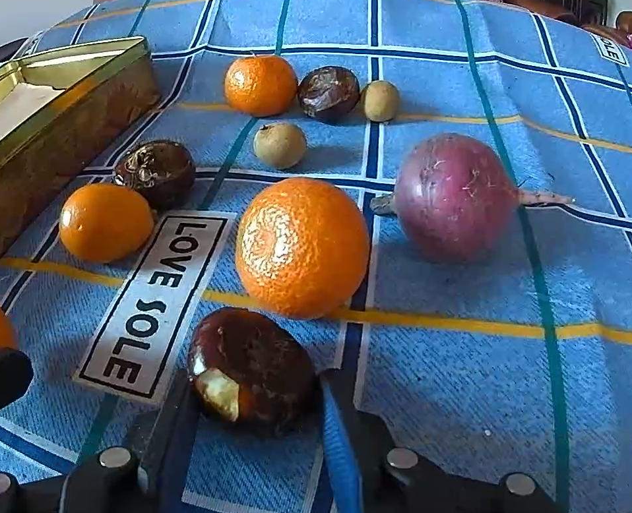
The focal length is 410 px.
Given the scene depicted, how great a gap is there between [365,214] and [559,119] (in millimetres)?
187

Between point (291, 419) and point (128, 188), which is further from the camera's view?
point (128, 188)

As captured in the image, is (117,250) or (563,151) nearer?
(117,250)

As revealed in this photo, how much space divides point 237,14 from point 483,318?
323 millimetres

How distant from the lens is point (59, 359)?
0.428 ft

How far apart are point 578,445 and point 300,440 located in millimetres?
98

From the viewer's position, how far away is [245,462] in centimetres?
11.0

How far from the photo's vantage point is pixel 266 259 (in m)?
0.129

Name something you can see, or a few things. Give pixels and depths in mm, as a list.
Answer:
- dark brown fruit (252,372): 104 mm
- table (579,283): 153 mm
- purple round fruit (458,198): 137 mm
- large orange (303,247): 125 mm

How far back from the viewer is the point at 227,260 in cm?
16.7

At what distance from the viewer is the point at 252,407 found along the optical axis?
9.9cm

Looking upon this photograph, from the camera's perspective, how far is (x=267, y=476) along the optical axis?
107 mm

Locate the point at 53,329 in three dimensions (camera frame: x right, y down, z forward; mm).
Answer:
(-107, 30, 139)

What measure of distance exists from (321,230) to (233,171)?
0.104 m

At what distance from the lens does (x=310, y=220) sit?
0.126 meters

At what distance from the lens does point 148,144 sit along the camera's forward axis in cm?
18.4

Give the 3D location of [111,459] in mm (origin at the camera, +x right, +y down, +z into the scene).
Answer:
(-41, 42, 68)
